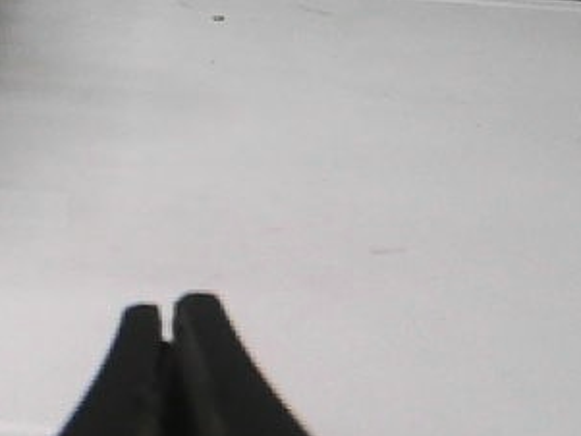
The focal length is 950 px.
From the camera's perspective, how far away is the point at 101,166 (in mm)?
476

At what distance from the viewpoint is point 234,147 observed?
512 mm

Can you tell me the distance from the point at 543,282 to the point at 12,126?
0.900 ft

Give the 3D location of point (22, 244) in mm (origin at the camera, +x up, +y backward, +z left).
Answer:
(-12, -415, 119)

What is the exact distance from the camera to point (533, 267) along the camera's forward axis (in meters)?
0.461

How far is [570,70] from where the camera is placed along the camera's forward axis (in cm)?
65.7

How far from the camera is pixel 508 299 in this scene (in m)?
0.437

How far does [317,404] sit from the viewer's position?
0.367 meters

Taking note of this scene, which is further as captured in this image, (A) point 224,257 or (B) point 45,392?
(A) point 224,257

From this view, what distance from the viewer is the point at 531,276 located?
45.3cm

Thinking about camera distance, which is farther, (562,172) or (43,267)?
(562,172)

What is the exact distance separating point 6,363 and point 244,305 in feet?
0.333

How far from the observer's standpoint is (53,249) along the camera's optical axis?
1.360 feet

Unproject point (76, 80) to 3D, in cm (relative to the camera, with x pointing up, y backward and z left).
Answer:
(8.1, -55.0, 12.6)

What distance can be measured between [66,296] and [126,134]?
0.140 meters

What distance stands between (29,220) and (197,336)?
34.5cm

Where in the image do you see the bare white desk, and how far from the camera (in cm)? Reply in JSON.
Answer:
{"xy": [361, 174], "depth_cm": 50.6}

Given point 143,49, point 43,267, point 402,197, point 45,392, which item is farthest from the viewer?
point 143,49
